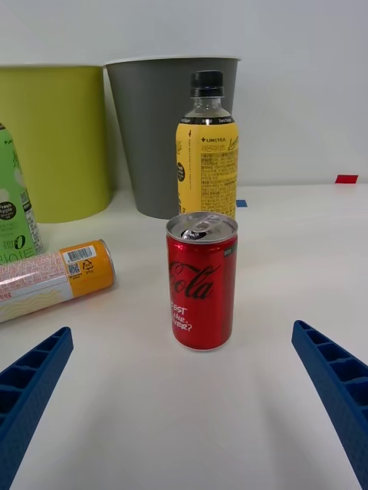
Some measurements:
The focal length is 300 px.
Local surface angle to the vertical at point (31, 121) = 8°
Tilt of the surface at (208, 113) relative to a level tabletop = 40°
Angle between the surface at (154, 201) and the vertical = 7°
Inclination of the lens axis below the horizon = 28°
